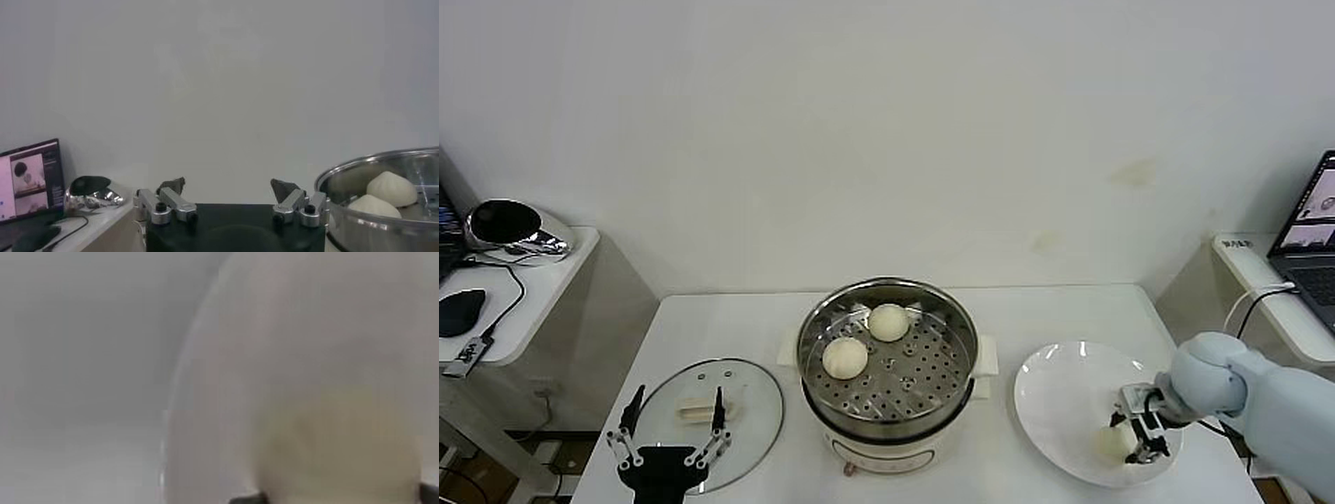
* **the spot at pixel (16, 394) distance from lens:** 10 in
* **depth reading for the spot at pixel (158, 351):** 10 in
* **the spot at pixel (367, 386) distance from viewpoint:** 9 in
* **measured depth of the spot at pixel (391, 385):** 9 in
